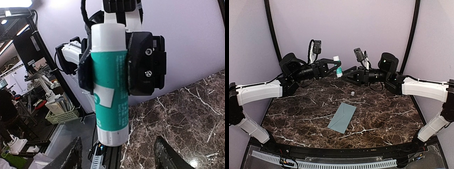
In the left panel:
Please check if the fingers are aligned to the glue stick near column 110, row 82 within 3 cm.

No.

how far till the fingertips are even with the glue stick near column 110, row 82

6 mm.

